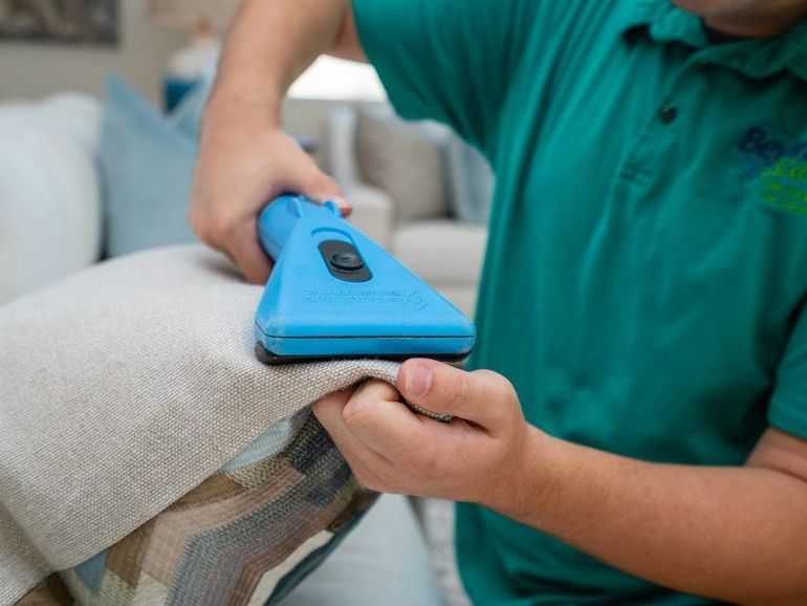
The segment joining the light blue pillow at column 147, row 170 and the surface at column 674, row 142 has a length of one hundred thirty-five centimetres.
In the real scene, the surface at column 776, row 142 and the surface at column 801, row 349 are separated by twenty-nine centimetres, point to point.
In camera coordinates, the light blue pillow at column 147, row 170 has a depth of two hundred seventy-eight centimetres.
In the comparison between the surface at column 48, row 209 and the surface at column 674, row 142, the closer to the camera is the surface at column 674, row 142.
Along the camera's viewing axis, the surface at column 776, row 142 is one hundred seventy-six centimetres out.
